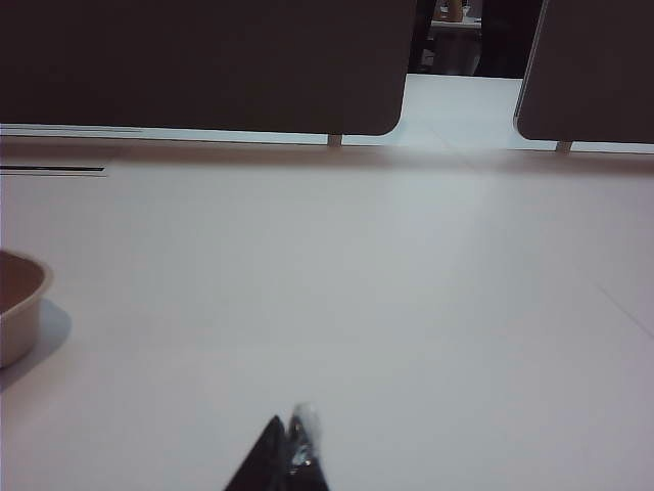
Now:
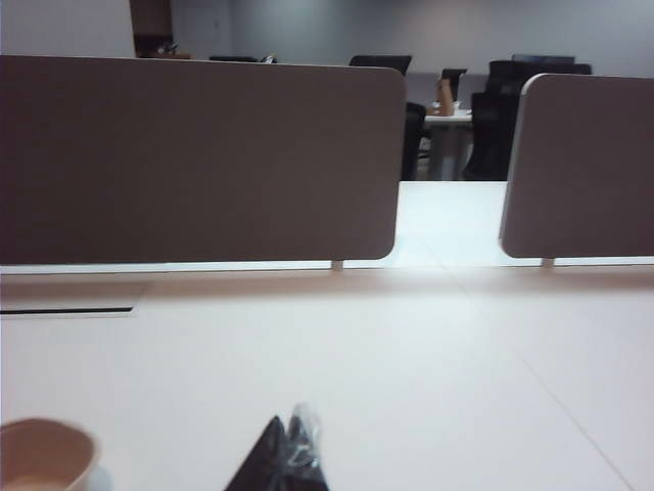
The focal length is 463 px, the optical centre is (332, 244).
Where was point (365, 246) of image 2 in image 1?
[366, 116]
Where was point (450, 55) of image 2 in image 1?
out of view
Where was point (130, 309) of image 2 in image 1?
[101, 169]
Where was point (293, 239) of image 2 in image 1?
[286, 105]
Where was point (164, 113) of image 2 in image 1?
out of view
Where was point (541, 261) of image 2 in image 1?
[556, 145]
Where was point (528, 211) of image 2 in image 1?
[551, 83]
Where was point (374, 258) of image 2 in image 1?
[376, 134]
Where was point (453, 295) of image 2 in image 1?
[461, 172]
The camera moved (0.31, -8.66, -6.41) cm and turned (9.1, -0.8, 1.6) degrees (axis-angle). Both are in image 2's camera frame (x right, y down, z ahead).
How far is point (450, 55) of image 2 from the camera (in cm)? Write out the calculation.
In image 1: out of view, so can't triangulate
Depth ≈ 407.9 cm
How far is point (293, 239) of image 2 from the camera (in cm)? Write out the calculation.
In image 1: (286, 105)
Lens distortion: small
Without the rotation = (286, 105) rotated by (-9.1, 0.8, -1.6) degrees = (291, 183)
Shift in y = 183 − 239 = -56 px
Pixels from centre = 183 − 244 = -61 px
Depth = (focal length × move down − pixels from centre × move ahead) ÷ shift = (463 × (-8.66) − (-61) × (-6.41)) ÷ (-56) = (-4009.58 − 391.01) ÷ (-56) = -4400.59 ÷ (-56) = 78.6 cm
